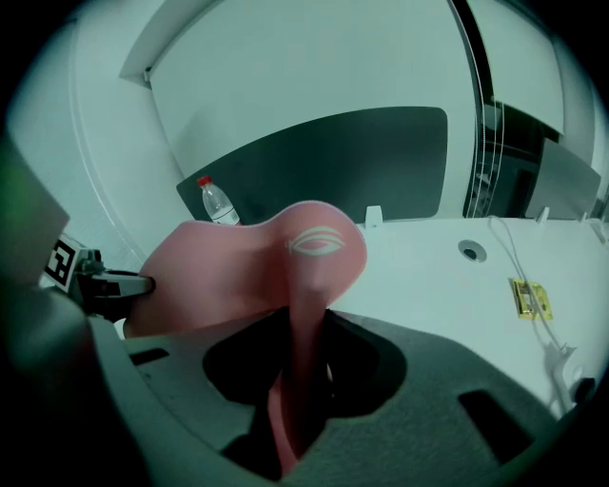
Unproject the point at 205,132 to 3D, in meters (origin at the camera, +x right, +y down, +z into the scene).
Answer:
(-0.407, -0.432, 0.424)

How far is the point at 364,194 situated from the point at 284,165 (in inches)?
7.25

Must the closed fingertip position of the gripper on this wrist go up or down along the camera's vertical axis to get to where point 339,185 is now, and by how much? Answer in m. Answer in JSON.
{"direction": "up", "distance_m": 0.171}

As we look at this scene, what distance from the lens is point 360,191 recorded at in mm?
289

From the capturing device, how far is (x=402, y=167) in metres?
0.230

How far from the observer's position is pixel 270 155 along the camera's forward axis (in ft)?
0.920

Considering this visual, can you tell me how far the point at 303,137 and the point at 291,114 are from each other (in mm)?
218

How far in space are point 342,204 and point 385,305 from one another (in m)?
0.227

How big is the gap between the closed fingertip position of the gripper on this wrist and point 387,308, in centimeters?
16.0

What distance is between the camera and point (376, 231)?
314 mm

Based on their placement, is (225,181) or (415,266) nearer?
(415,266)

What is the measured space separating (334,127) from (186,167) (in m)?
0.735

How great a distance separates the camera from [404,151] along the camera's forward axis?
8.26 inches

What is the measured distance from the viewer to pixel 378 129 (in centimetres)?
20.1

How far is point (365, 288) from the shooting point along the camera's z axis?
0.731ft

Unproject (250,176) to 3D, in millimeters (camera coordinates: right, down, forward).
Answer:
(-138, -158, 325)

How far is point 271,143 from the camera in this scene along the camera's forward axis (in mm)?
261

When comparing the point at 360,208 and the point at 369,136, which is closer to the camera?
the point at 369,136

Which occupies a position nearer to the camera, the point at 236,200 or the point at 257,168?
the point at 257,168

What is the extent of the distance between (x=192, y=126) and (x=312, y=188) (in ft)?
2.020

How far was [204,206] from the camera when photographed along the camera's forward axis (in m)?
0.436

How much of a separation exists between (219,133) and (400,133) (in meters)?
0.590

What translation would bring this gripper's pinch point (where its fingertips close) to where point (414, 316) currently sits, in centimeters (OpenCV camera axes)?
(16.1, 5.6, 5.5)

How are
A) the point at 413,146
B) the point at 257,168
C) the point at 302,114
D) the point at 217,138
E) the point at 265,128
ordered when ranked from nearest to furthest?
the point at 413,146 → the point at 257,168 → the point at 302,114 → the point at 265,128 → the point at 217,138

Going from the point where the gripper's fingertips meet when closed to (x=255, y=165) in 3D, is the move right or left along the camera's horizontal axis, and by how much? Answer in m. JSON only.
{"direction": "left", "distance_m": 0.112}

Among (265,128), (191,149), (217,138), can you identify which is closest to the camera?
(265,128)

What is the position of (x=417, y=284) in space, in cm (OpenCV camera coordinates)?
(18.1, 7.3, 19.5)
